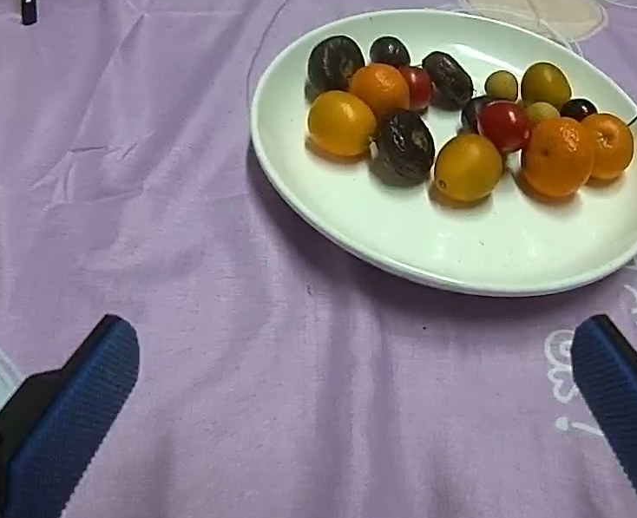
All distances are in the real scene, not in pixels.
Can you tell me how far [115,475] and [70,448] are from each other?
13.3 centimetres

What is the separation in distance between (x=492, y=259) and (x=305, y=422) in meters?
0.126

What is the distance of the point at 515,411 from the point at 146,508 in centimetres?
16.3

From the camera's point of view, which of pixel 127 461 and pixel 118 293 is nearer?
pixel 127 461

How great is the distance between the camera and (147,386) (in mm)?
226

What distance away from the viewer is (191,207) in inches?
11.43

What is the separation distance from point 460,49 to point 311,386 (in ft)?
0.928

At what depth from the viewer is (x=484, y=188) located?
0.277m

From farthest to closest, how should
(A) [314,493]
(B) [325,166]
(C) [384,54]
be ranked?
(C) [384,54]
(B) [325,166]
(A) [314,493]

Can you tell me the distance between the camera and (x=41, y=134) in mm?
331

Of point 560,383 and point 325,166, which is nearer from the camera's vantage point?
point 560,383

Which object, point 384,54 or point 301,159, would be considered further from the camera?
point 384,54

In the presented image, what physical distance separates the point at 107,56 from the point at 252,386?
303mm

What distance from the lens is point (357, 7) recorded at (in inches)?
17.63

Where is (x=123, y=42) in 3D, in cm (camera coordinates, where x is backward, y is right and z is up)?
(-39.6, -16.6, 17.4)

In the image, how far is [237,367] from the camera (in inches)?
9.22

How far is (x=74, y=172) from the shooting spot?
0.307 meters

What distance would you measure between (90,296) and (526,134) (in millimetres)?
249

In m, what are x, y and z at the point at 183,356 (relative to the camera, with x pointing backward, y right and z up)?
(-0.236, -0.061, -0.045)

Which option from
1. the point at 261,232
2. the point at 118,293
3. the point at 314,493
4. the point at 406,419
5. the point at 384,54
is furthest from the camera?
the point at 384,54

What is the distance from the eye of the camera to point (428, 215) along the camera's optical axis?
285 mm

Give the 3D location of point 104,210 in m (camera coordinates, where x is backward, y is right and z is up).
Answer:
(-0.288, -0.123, 0.024)

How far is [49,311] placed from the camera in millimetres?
245
